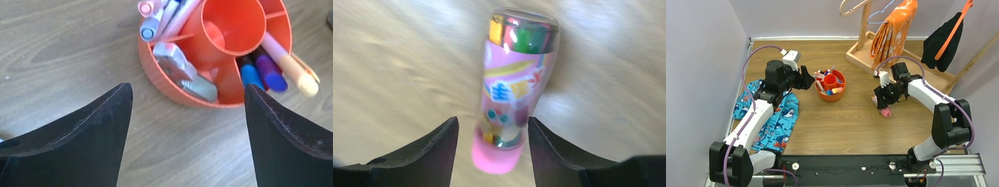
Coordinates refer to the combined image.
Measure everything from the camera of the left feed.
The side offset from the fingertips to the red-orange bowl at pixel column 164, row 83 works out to 1.0 inches left.
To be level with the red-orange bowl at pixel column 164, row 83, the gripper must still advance 2.6 inches.
